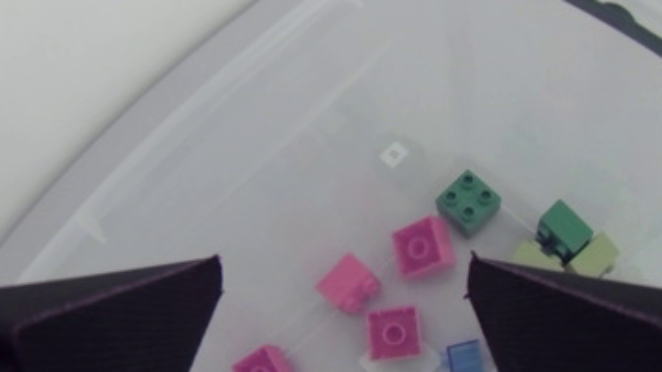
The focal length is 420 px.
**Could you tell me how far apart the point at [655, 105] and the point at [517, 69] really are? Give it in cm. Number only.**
12.7

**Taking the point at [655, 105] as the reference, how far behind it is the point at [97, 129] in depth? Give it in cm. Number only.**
16.8

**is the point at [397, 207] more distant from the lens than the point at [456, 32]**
Yes

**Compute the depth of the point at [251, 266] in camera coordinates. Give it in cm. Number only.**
31.1

